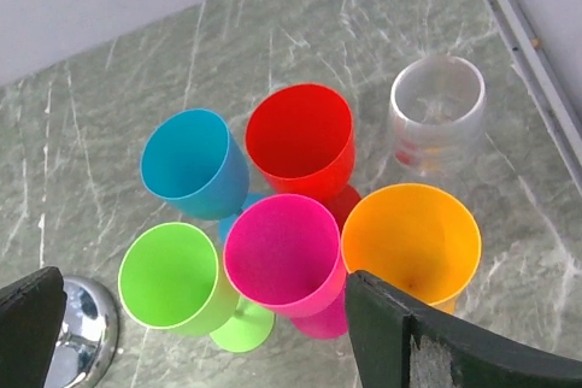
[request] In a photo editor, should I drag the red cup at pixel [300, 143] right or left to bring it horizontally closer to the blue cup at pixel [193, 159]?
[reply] left
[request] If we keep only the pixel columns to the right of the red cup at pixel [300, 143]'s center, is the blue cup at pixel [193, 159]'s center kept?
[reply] no
